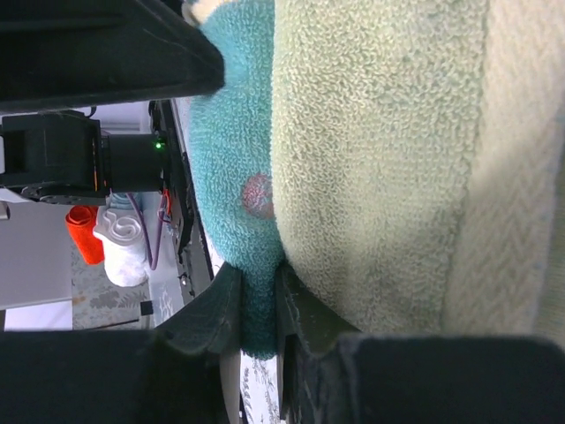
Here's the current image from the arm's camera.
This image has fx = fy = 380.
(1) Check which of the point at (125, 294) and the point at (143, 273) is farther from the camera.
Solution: The point at (125, 294).
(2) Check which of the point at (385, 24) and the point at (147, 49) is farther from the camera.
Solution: The point at (147, 49).
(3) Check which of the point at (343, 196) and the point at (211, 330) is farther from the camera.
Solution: The point at (343, 196).
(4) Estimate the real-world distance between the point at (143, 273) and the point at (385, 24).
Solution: 34.0 inches.
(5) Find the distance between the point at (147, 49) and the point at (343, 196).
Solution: 3.1 inches.
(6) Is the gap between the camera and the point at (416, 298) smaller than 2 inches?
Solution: No.
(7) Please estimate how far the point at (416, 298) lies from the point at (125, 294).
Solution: 84.8 inches.
